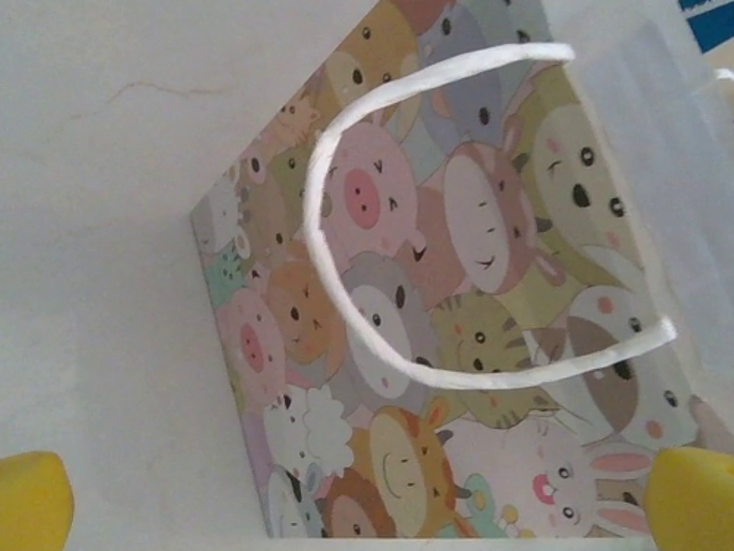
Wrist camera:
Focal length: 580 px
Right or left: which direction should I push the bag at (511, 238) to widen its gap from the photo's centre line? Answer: Right
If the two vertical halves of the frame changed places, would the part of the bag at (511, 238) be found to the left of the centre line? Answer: Yes
